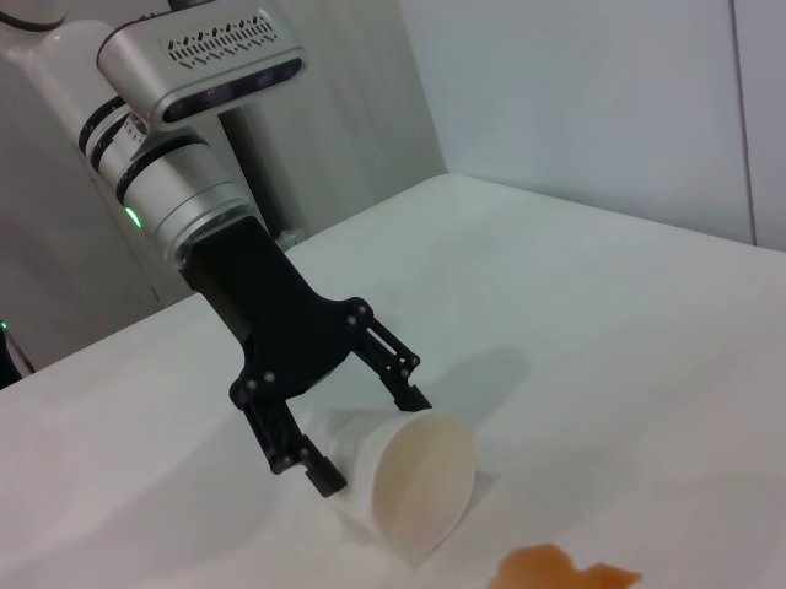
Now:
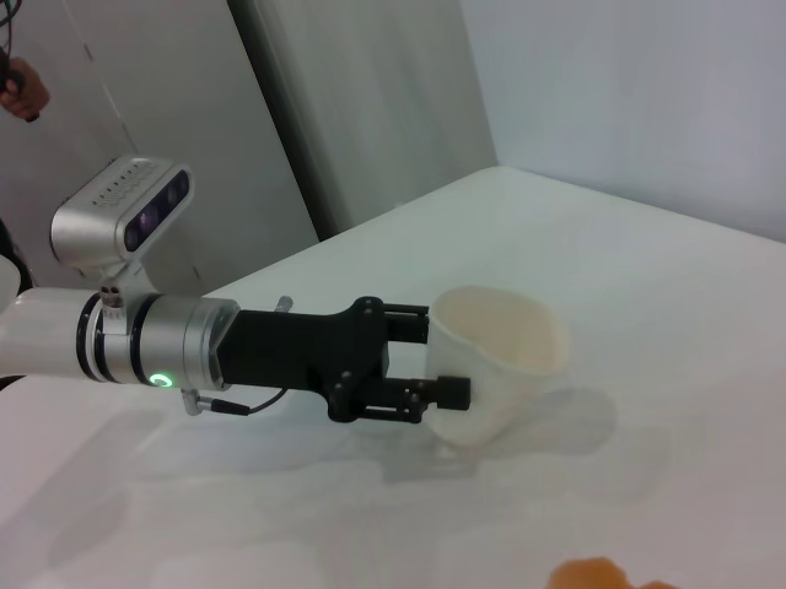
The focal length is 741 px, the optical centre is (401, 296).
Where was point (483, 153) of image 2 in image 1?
[432, 163]
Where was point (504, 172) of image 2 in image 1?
[451, 178]
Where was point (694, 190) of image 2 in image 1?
[629, 188]
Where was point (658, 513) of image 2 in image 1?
[600, 495]
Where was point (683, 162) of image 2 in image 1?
[617, 161]
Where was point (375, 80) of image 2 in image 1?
[324, 94]
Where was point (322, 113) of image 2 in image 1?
[273, 129]
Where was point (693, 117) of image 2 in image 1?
[623, 117]
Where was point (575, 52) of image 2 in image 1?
[510, 59]
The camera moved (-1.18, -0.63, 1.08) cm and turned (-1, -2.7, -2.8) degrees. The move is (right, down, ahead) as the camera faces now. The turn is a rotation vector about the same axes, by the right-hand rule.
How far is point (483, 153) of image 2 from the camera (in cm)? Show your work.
In image 1: (432, 163)
Lens distortion: small
Corrected for the turn = (432, 163) rotated by (1, 2.7, 2.8) degrees = (474, 152)
Parallax in x = 474 - 483 = -9 px, too small to triangulate
Depth: about 135.1 cm
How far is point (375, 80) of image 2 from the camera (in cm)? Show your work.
In image 1: (324, 94)
Lens distortion: small
Corrected for the turn = (324, 94) rotated by (1, 2.7, 2.8) degrees = (369, 78)
Parallax in x = 369 - 375 = -6 px, too small to triangulate
Depth: about 161.1 cm
